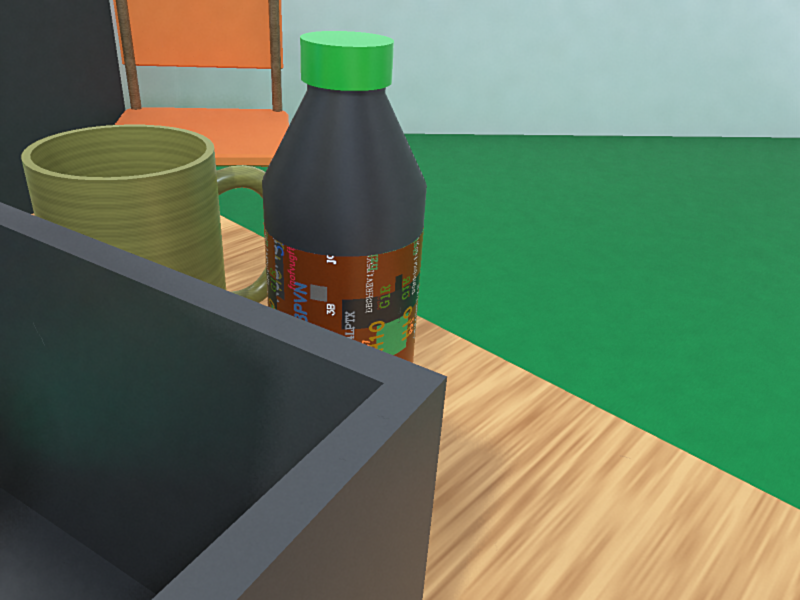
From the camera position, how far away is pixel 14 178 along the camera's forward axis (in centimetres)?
168.3

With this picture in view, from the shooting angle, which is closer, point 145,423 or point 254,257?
point 145,423

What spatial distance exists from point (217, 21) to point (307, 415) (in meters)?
1.849

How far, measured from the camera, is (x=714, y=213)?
104.93 inches

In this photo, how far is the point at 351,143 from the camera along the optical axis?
21.3 cm

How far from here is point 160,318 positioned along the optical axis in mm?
148

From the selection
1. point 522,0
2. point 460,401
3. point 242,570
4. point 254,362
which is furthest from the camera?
point 522,0

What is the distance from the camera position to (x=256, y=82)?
10.394 feet

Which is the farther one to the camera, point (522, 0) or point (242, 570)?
point (522, 0)

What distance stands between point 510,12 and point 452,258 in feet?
5.339

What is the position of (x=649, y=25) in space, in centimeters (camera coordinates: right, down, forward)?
(123.4, -135.8, 332.0)

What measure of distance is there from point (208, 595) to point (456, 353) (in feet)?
0.876

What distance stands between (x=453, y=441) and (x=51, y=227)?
0.179 m

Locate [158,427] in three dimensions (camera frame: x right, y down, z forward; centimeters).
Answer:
(-6.0, 3.2, 16.8)

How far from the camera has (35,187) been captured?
0.247 meters

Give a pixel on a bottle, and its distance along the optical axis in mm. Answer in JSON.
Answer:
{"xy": [346, 200], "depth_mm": 214}

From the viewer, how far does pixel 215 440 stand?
0.157 metres

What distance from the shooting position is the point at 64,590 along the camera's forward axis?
211 millimetres
